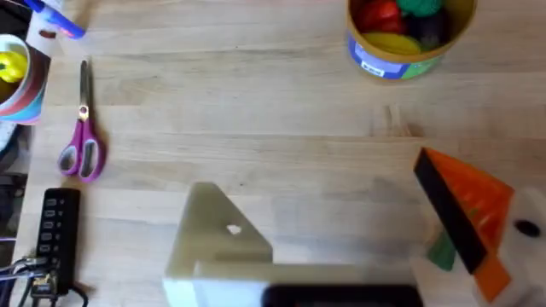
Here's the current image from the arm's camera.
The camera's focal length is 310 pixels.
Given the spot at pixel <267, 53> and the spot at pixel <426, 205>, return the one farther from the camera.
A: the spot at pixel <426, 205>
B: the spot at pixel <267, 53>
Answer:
B
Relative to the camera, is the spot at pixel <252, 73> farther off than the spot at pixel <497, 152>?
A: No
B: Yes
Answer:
B
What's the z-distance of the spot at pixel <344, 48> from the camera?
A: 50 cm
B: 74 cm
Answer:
A
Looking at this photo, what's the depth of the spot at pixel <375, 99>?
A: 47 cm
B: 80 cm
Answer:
A
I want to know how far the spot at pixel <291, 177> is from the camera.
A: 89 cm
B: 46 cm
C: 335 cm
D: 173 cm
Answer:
B
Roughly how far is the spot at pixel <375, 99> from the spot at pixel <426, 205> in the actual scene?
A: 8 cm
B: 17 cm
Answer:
B
